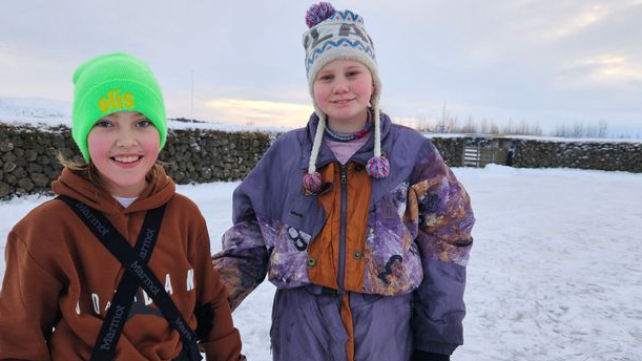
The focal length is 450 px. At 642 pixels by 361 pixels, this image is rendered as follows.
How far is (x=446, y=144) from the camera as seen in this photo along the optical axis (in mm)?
22098

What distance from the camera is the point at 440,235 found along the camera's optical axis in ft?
5.04

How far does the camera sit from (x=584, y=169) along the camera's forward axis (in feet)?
78.5

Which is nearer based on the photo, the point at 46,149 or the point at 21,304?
the point at 21,304

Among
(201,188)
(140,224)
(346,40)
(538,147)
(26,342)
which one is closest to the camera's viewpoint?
(26,342)

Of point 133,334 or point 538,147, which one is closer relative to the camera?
point 133,334

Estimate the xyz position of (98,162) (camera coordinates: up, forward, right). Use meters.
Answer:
(0.05, 1.25, -0.63)

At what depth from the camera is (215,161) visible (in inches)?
468

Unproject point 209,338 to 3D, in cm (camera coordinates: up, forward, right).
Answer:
(-54, 149, -38)

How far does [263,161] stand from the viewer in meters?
1.69

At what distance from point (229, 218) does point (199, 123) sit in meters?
5.84

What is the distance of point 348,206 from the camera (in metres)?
1.48

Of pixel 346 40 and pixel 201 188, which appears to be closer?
pixel 346 40

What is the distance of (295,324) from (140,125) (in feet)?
2.72

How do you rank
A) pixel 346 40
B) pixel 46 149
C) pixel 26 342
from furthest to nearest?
pixel 46 149 → pixel 346 40 → pixel 26 342

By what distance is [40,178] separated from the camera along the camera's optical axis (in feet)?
27.3

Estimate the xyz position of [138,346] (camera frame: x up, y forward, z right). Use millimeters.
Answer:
(-472, 1238, -518)

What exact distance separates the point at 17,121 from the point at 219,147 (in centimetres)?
483

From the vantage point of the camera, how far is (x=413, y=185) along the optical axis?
1.51m

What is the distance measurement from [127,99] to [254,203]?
558mm

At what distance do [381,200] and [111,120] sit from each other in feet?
2.82

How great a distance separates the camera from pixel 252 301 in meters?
3.89

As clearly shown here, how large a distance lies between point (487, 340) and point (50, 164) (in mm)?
8355
